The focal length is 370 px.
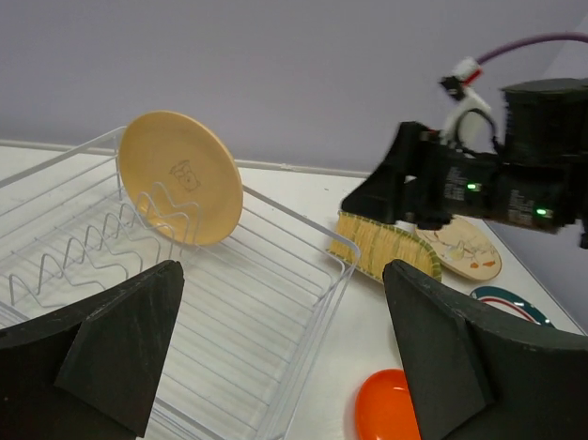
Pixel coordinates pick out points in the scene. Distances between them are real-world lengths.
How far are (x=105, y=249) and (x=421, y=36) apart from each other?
679mm

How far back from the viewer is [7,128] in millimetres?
622

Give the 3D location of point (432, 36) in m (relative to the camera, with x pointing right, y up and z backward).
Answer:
(0.273, 0.362, -0.718)

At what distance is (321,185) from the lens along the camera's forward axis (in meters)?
0.81

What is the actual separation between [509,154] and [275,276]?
37.8 centimetres

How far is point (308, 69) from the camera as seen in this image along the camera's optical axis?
69.9 cm

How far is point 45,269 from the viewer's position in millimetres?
464

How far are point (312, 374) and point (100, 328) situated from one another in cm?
42.7

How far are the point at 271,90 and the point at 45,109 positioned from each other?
15.39 inches

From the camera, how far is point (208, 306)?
49.9 centimetres

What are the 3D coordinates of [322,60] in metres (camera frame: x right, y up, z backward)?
(0.054, 0.300, -0.692)

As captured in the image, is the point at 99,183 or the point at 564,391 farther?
the point at 99,183

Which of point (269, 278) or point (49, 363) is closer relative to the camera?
point (49, 363)

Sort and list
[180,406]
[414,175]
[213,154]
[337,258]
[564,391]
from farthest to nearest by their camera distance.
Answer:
1. [337,258]
2. [213,154]
3. [180,406]
4. [414,175]
5. [564,391]

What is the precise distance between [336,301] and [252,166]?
1.190ft

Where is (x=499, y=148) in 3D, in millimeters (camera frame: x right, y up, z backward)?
(168, 58, -296)

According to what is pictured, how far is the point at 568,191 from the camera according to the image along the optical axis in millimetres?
272

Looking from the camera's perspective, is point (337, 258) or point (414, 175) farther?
point (337, 258)

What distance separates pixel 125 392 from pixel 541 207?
0.31 m

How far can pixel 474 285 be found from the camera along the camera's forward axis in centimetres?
71.4

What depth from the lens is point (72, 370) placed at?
0.08m

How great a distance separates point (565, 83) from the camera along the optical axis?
26.8 cm

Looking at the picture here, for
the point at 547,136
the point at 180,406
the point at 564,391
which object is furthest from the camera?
the point at 180,406
